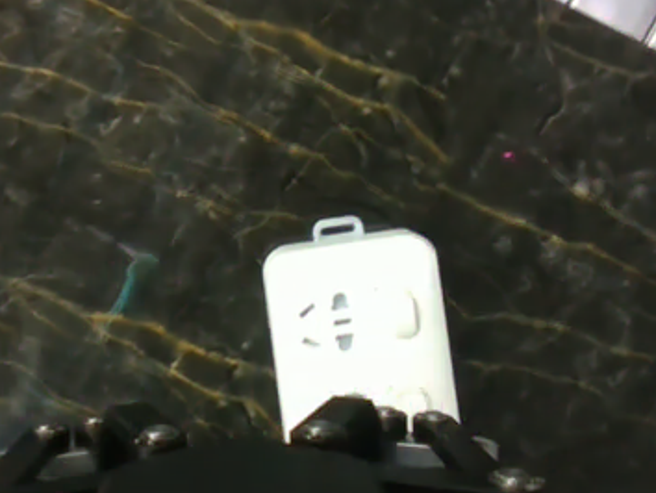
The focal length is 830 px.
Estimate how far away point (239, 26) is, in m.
0.377
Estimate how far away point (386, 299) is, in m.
0.352
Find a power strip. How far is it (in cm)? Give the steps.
Pixel: (353, 282)
Endpoints: (270, 336), (443, 312)
Apparent span = sqrt((443 - 270)**2 + (336 - 312)**2) = 175 px
Real span ~ 7.3 cm
Depth = focal length * real span / apparent span = 830 * 7.3 / 175 = 34.6 cm
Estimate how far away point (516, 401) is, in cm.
38.3
